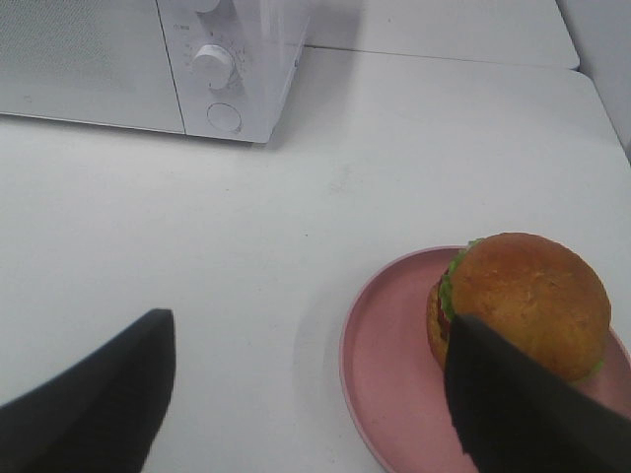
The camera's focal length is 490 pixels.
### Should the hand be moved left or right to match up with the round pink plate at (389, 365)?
Right

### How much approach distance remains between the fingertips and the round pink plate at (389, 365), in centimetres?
20.5 cm

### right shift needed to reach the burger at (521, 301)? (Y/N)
Y

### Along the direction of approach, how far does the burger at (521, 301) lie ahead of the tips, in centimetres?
14.6 cm

